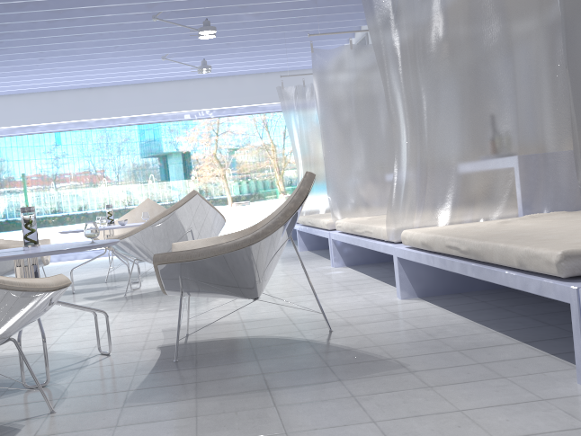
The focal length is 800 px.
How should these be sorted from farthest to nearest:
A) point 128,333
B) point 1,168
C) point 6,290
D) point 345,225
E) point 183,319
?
point 1,168 → point 345,225 → point 183,319 → point 128,333 → point 6,290

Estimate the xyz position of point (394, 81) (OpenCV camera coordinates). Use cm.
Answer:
(59, -78, 457)

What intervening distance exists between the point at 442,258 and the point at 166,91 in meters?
8.48

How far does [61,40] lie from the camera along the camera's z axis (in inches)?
325

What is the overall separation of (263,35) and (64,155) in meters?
5.31

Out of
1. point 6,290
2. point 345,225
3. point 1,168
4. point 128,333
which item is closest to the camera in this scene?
point 6,290

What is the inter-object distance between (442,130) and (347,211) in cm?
223

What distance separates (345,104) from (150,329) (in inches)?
124

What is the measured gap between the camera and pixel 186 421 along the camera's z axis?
2.44 metres

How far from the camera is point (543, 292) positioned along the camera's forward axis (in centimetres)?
263

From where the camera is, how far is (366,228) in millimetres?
5409

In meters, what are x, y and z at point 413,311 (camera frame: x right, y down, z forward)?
(0.63, 0.48, 4.09)

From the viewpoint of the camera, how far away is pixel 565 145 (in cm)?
470

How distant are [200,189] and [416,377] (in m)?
10.9

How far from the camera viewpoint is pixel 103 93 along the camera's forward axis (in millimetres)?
11419

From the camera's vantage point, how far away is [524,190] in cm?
464

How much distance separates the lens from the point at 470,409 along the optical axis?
2284mm

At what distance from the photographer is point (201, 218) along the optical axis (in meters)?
5.92

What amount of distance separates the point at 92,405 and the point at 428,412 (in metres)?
1.18

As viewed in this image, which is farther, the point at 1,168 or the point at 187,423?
the point at 1,168

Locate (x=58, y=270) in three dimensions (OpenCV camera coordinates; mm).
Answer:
(-2865, 646, 9804)

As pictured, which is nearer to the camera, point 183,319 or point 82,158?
point 183,319
